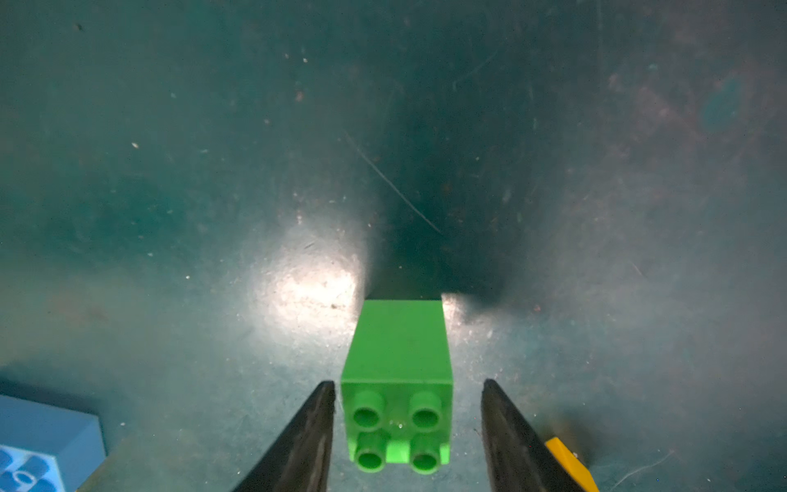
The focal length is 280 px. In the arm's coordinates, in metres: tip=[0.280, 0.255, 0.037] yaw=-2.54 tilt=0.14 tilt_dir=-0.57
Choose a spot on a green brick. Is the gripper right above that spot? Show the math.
Green brick: pixel (397, 378)
Where the gripper would land: (401, 398)
Gap right in the image: about -0.001 m
Gap up in the image: about 0.020 m
Image right, in the arm's axes = (cos(yaw), sin(yaw)) = (cos(-2.54), sin(-2.54)) = (-0.824, -0.566)
Image up, in the arm's axes = (-sin(yaw), cos(yaw)) = (0.566, -0.824)
Move = gap right * image right + gap up * image up = -0.001 * (-0.824, -0.566) + 0.020 * (0.566, -0.824) = (0.012, -0.016) m
Goal = tip + move = (0.280, 0.255) + (0.012, -0.016) = (0.292, 0.239) m
Length of the move = sqrt(0.012^2 + (-0.016)^2) = 0.02000 m
Lined up (within 0.02 m)? 0.02000 >= 0.02, so no
